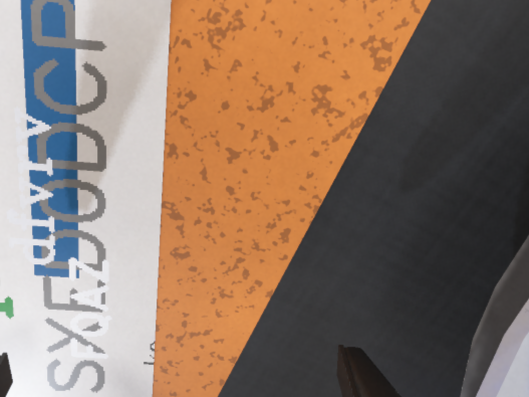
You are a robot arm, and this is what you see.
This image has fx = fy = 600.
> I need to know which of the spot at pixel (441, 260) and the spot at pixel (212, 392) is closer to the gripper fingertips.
The spot at pixel (212, 392)
